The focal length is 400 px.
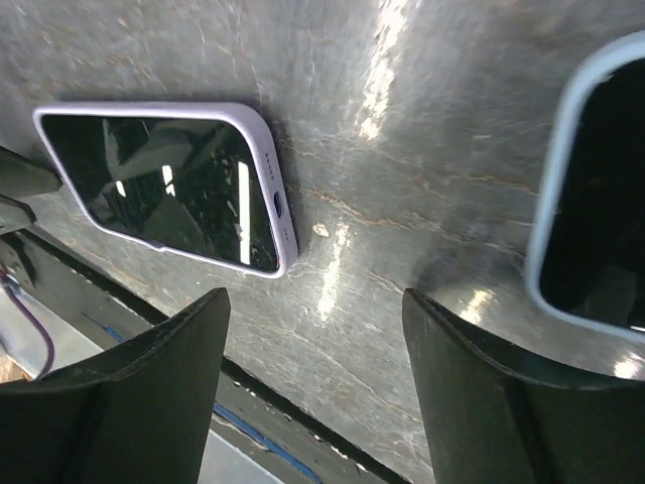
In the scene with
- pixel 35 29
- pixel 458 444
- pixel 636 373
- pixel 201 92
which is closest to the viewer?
pixel 458 444

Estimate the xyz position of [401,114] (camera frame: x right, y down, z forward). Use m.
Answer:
(0.024, -0.038, 0.117)

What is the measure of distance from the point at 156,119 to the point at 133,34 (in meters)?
0.035

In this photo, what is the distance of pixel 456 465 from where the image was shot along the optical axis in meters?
0.092

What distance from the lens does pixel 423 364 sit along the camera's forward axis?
0.118 m

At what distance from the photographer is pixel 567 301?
4.31 inches

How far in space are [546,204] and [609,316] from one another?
0.122 feet

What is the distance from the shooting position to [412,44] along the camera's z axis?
105 millimetres

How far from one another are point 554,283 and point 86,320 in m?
0.411

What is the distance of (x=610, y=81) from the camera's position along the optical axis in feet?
0.258

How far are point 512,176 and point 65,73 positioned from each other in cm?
20.7

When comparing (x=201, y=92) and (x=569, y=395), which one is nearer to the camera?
(x=569, y=395)

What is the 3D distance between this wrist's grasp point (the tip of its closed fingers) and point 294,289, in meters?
0.043

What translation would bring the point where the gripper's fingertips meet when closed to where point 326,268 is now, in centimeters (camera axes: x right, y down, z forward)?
(0.4, -1.0, 2.2)

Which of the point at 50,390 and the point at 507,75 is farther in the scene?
the point at 507,75

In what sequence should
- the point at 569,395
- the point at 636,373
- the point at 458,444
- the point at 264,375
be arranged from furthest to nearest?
the point at 264,375
the point at 636,373
the point at 458,444
the point at 569,395

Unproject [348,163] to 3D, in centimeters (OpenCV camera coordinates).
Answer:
(1.0, -2.7, 13.6)

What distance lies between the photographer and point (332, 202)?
149 mm

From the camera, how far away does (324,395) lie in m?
0.234

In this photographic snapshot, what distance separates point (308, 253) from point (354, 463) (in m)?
0.168

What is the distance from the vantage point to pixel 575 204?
0.095 metres

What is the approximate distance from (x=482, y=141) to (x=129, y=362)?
0.341 feet

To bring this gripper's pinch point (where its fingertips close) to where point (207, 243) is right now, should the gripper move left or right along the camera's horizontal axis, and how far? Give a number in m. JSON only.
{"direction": "left", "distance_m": 0.052}

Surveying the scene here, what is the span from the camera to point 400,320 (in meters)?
0.165

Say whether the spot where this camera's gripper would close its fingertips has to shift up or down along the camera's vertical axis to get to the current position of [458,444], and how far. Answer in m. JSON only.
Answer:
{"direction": "down", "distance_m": 0.026}

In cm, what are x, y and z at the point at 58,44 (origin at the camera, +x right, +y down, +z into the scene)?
(-12.2, -9.2, 18.1)

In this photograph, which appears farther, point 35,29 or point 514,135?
point 35,29
